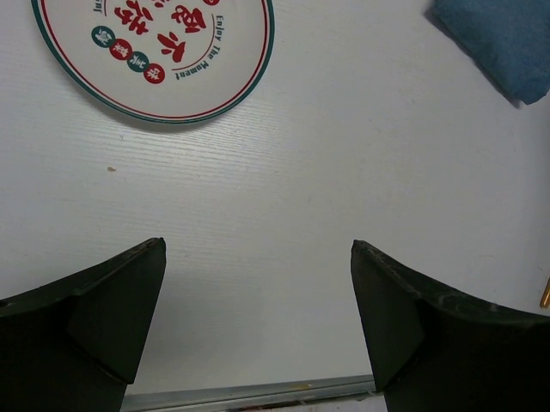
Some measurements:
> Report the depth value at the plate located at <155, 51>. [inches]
Maybe 12.0 in.
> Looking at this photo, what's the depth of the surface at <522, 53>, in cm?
Depth: 44.1 cm.
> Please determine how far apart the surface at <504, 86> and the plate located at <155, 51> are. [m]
Best guess: 0.455 m.
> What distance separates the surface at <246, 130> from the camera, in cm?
34.0 cm from the camera.
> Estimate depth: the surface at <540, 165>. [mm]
The camera is 504 mm from the surface at <540, 165>.
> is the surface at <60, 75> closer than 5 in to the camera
No.
